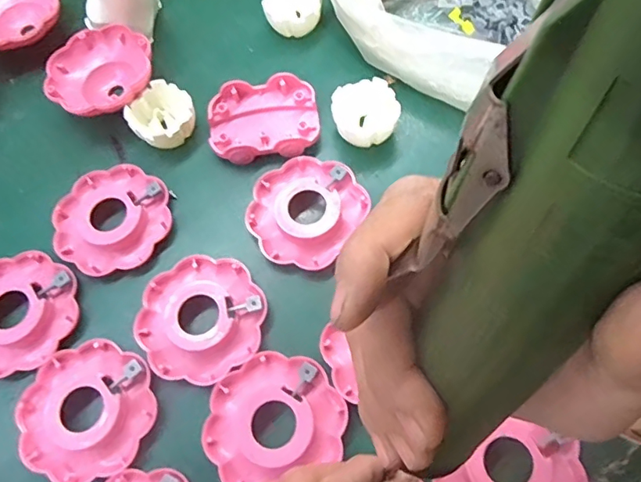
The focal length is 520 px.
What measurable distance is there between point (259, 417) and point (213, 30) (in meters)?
0.327

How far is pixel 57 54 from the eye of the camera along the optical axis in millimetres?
411

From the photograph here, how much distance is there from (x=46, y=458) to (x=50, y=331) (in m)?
0.079

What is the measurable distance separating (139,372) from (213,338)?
5.4cm

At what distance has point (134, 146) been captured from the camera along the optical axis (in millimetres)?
410

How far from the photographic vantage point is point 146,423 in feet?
1.067

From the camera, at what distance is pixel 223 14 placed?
0.457 meters

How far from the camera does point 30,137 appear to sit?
0.414 m

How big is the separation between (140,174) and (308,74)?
0.165 meters

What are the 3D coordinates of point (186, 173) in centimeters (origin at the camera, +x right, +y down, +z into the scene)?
(-10.5, -5.3, 40.2)

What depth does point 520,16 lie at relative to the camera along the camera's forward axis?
0.414 m

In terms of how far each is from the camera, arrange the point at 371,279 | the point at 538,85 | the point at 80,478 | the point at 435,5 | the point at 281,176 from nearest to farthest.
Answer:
the point at 538,85 → the point at 371,279 → the point at 80,478 → the point at 281,176 → the point at 435,5

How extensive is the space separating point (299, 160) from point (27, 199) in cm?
21.2

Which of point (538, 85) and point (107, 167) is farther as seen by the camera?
point (107, 167)

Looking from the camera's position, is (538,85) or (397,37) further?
(397,37)

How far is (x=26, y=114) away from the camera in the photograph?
1.385 ft

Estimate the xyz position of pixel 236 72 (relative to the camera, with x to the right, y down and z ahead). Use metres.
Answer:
(-0.072, -0.144, 0.440)

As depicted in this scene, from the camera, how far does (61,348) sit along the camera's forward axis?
13.56 inches

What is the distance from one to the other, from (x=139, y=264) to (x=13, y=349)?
9.8cm

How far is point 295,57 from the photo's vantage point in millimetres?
444

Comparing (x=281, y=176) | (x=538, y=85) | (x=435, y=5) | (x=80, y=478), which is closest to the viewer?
(x=538, y=85)

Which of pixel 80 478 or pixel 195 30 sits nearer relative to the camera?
pixel 80 478

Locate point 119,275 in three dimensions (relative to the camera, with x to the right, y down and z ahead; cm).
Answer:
(-14.4, 2.5, 37.0)
